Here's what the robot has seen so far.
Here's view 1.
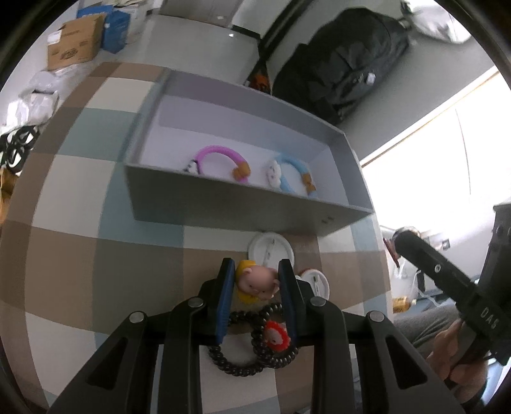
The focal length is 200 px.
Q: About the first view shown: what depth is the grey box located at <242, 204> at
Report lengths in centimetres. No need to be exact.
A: 11 centimetres
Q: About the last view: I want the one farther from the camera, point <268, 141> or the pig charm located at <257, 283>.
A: Point <268, 141>
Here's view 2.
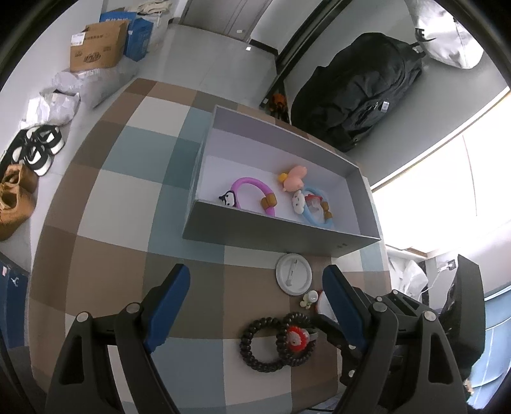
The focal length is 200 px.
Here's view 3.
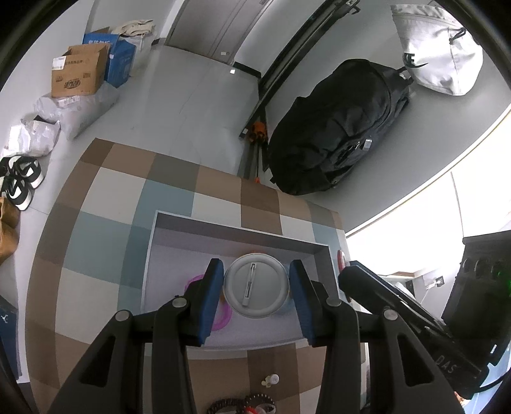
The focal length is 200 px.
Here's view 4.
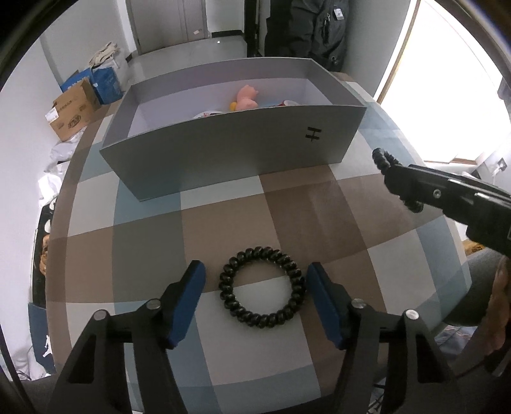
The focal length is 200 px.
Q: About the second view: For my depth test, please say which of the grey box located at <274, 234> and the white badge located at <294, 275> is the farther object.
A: The white badge
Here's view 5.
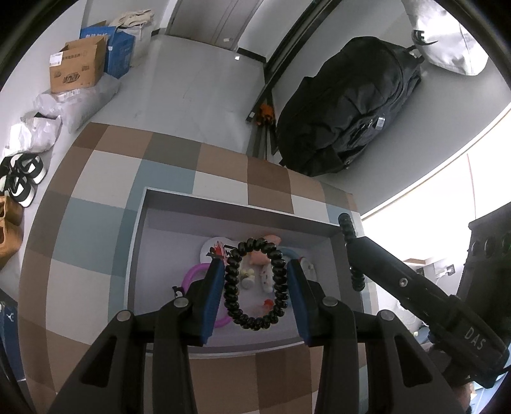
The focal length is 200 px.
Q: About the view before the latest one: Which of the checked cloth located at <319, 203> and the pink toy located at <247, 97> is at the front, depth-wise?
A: The checked cloth
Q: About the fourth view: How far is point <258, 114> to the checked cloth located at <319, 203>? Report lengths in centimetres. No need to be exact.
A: 8 centimetres
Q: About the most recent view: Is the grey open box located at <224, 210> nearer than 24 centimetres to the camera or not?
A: Yep
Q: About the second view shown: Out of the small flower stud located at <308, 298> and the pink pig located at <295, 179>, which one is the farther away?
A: The pink pig
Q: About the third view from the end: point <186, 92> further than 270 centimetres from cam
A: Nope
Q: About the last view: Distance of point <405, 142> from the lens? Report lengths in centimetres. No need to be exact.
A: 32 centimetres
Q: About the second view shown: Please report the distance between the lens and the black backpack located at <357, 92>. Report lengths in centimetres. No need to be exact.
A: 35 centimetres
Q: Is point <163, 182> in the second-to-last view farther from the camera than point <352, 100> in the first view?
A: Nope
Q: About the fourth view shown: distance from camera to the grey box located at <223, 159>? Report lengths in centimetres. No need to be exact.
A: 13 centimetres
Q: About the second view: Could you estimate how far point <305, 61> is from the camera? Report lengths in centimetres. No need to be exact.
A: 91 centimetres
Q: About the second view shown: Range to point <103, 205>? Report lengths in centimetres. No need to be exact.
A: 13 centimetres
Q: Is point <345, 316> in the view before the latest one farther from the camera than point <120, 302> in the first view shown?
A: Nope
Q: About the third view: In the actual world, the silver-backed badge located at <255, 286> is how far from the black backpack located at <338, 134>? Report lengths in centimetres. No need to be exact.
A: 40 centimetres
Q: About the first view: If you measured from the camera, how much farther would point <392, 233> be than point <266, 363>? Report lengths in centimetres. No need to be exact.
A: 92 centimetres
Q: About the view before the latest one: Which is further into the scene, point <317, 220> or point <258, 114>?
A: Point <317, 220>
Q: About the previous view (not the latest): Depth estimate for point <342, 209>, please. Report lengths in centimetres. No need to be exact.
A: 14 centimetres
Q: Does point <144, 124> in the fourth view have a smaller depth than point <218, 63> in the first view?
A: Yep
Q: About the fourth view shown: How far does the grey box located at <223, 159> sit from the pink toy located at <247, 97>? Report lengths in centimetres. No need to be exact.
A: 9 centimetres
